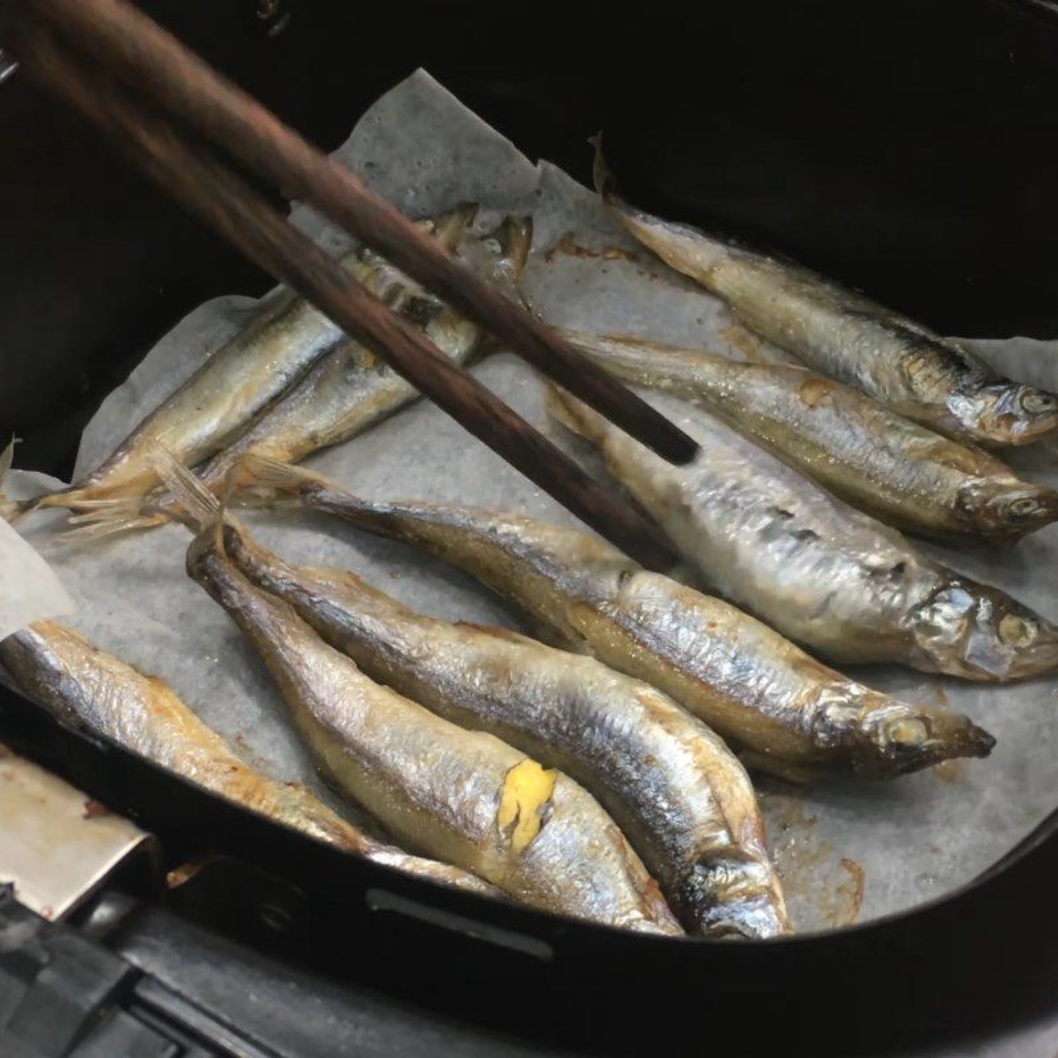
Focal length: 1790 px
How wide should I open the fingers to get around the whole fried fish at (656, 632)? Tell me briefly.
It's about 1.8 centimetres across.
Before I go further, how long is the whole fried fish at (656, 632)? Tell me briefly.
around 14.8 centimetres
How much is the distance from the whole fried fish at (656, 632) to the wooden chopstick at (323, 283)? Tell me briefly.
~9.9 centimetres
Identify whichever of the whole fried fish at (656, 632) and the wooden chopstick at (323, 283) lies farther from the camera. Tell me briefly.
The whole fried fish is farther.
